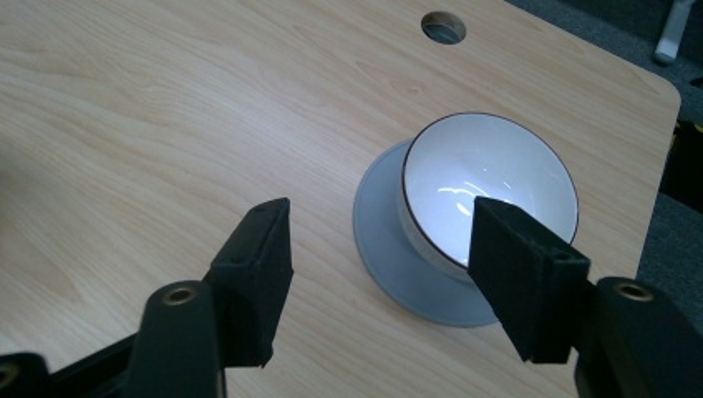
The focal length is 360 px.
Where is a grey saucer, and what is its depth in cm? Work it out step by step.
Pixel: (443, 299)
Opposite edges: (370, 170), (446, 324)
Size in the image = sqrt((446 - 370)**2 + (324 - 170)**2) = 172 px
Real size ~ 13.2 cm
Depth = focal length * real size / size in the image = 360 * 13.2 / 172 = 27.6 cm
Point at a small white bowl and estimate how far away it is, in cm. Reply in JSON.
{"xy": [475, 156], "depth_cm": 24.3}
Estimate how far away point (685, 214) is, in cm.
118.9
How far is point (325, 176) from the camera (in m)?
0.30
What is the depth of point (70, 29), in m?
0.34
